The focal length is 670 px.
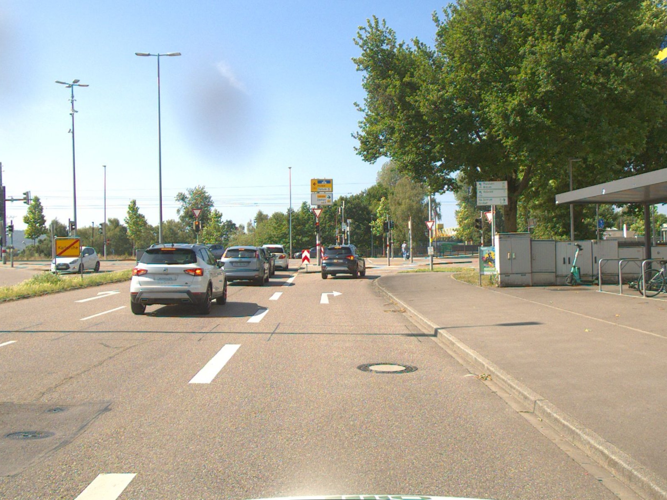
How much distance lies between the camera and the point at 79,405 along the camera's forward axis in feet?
21.7

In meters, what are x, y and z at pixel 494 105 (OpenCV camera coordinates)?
(4.94, -4.22, 20.57)

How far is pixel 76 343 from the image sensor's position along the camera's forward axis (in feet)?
35.2

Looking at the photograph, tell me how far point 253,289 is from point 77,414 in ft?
58.1

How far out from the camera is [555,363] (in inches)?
317

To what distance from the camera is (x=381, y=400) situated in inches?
269

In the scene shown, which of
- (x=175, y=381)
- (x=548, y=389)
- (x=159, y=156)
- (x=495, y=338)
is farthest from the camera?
(x=159, y=156)

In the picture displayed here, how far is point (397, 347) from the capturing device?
406 inches

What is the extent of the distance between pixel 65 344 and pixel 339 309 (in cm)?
742

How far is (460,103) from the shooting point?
25658 millimetres

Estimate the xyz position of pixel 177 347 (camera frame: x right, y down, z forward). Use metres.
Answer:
(-2.40, 1.43, 10.41)

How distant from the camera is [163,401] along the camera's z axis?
6807mm

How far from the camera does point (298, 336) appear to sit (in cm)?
1160

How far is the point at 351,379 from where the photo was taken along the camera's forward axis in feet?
25.9

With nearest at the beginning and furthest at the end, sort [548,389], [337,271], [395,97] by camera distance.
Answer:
[548,389]
[395,97]
[337,271]

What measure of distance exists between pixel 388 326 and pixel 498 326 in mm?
2237

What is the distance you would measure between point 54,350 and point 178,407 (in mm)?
4493

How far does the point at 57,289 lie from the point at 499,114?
15064 millimetres

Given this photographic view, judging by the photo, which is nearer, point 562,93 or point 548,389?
point 548,389

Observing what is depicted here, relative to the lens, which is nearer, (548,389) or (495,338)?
(548,389)

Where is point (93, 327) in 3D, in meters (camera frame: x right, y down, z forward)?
(-4.55, 1.40, 12.80)

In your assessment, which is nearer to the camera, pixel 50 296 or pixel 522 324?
pixel 522 324

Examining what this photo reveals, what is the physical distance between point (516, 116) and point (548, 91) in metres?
1.17
